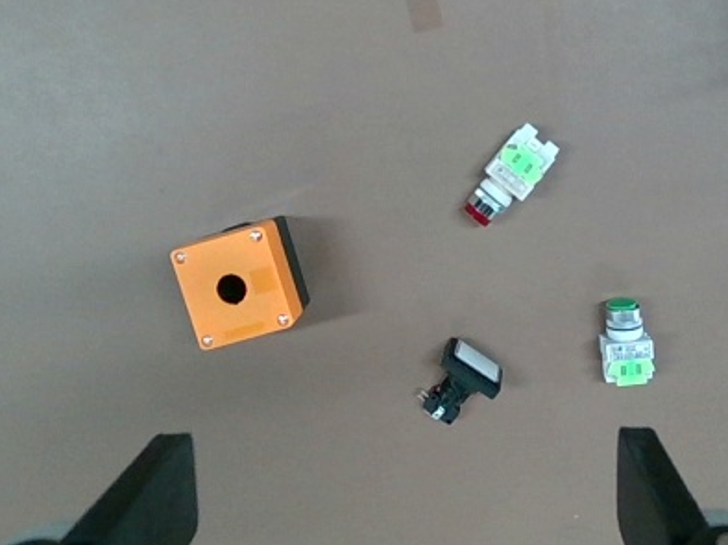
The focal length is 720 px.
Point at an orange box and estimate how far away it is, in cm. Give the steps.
Pixel: (239, 278)
Endpoints: (184, 300), (298, 266)
Size in pixels = √((298 - 184)² + (300 - 266)²) = 119 px
True size ≈ 8.4 cm
Distance from the camera = focal length × true size / size in pixels = 720 × 8.4 / 119 = 50.8 cm
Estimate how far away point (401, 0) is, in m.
0.556
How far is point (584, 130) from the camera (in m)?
0.566
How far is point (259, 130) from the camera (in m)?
0.565
